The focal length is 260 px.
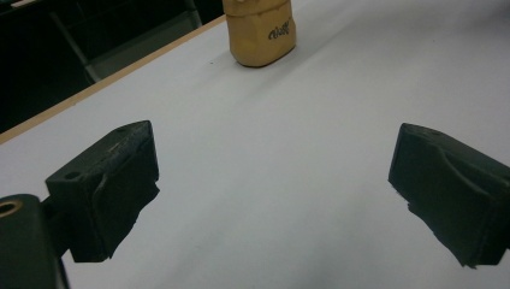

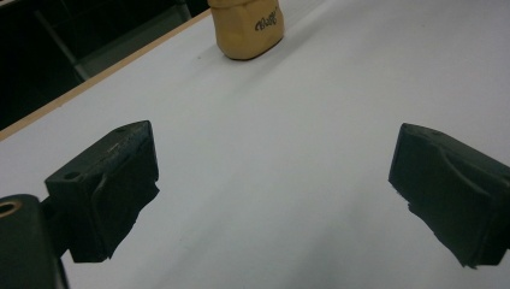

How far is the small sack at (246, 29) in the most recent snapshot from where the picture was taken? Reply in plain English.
Approximately 278 millimeters.

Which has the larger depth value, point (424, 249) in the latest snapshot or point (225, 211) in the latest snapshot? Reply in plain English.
I'd go with point (225, 211) in the latest snapshot.

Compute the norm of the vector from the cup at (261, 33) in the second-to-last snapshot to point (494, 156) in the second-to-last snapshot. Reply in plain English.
Estimated: 227 millimeters.

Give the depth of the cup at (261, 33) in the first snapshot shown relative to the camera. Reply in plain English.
284 millimeters from the camera.

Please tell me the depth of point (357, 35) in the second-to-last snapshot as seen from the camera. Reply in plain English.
About 317 millimeters.

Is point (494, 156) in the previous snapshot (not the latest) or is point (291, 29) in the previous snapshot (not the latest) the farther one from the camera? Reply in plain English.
Point (291, 29) in the previous snapshot (not the latest) is the more distant one.

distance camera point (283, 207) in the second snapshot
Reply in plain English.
157 millimeters.

